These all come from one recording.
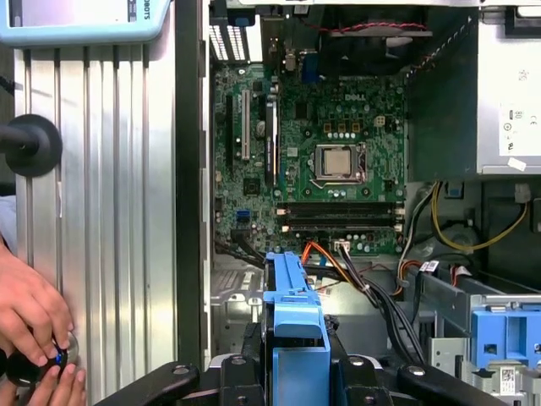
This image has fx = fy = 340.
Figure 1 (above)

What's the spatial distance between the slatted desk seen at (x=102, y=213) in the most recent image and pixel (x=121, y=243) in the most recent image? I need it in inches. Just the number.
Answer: 1.9
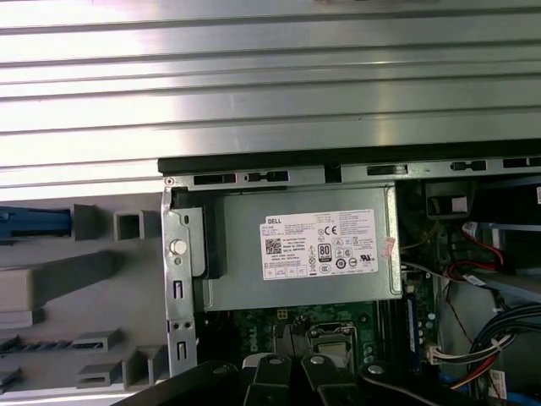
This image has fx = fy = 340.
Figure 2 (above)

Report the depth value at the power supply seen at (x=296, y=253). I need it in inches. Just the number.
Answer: 8.8
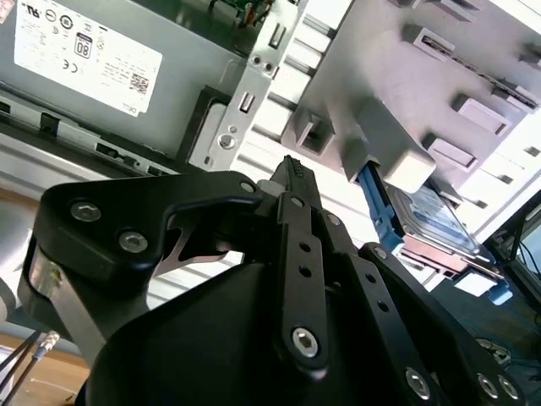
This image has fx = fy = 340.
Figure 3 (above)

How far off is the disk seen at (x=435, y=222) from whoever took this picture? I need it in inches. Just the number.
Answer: 11.3
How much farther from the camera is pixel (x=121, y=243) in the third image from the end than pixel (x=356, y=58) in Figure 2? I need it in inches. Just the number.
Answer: 2.5
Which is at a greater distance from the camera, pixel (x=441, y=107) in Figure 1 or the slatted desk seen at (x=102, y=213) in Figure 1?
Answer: slatted desk seen at (x=102, y=213) in Figure 1
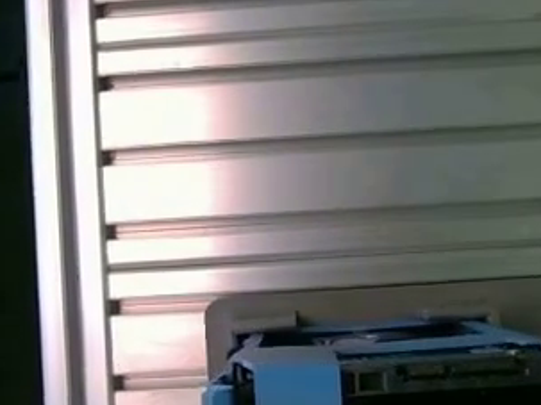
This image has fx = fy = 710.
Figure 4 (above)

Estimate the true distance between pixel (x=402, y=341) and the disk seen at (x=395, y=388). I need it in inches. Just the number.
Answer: 2.0
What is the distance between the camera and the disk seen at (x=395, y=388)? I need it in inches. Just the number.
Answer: 8.4
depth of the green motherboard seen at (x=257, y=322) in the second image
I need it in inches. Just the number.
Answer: 14.2
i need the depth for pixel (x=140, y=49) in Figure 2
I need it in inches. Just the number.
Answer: 15.1
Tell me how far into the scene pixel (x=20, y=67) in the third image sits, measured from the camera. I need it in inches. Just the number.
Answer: 7.6
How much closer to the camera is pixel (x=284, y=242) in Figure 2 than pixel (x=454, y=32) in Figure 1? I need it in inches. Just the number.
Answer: 3.8
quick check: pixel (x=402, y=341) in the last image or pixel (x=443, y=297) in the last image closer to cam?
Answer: pixel (x=402, y=341) in the last image
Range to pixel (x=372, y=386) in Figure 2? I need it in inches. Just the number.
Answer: 4.1
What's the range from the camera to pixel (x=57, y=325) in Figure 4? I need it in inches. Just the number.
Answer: 14.6
